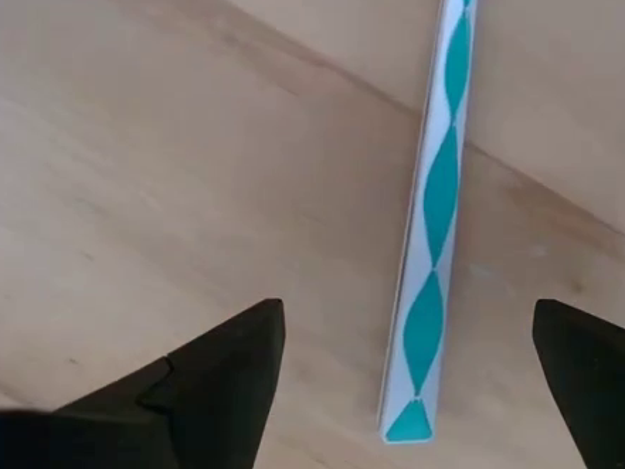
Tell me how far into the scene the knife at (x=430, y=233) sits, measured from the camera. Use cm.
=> I'd estimate 10.9cm.
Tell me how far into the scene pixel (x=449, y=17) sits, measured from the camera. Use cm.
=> I'd estimate 10.0cm.
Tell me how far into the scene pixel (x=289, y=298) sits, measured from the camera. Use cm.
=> I'd estimate 13.1cm.
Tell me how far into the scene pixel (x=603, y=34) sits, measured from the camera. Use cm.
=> I'd estimate 9.9cm.
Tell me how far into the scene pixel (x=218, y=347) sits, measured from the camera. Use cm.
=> I'd estimate 8.0cm.
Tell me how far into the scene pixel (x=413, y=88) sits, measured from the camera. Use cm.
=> I'd estimate 11.1cm.
